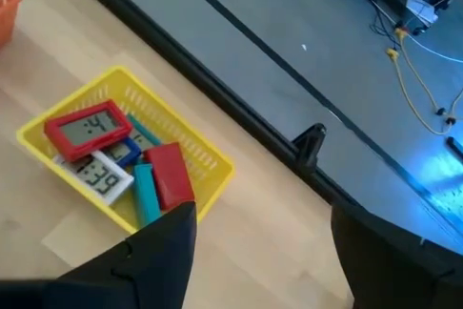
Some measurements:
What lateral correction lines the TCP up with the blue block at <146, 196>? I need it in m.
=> About 0.094 metres to the left.
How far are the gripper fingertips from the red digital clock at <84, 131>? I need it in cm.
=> I'd put it at 21.1 centimetres.
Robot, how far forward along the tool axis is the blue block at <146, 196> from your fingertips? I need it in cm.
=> Estimated 15.3 centimetres.
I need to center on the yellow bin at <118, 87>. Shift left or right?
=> From what I can see, left.
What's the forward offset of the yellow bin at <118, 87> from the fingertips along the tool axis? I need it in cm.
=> It's 21.2 centimetres.
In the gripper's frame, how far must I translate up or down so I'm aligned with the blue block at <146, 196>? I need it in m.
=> Move the gripper 0.071 metres down.
